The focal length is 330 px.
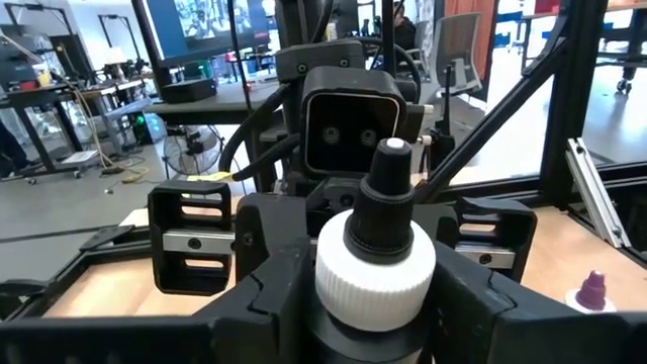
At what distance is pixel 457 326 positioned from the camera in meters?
0.073

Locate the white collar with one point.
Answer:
(372, 283)

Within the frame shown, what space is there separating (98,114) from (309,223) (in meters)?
4.401

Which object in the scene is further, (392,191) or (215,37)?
(215,37)

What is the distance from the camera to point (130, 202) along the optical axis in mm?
2625

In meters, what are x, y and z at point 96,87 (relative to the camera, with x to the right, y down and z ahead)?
(-2.592, -1.107, 3.663)

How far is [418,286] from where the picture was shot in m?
0.073

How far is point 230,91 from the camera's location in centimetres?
100.1

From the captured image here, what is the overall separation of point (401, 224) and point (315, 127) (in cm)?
9.6

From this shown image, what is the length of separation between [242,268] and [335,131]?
77 millimetres

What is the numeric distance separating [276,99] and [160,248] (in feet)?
0.379

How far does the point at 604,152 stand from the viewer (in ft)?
7.603

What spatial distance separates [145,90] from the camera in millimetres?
4320

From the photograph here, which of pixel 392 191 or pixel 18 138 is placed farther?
pixel 18 138

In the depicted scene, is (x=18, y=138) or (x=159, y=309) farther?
(x=18, y=138)

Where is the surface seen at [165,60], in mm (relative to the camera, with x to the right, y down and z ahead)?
(-429, -335, 869)

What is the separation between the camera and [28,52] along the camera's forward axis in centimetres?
324.7

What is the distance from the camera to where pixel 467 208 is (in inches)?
6.51
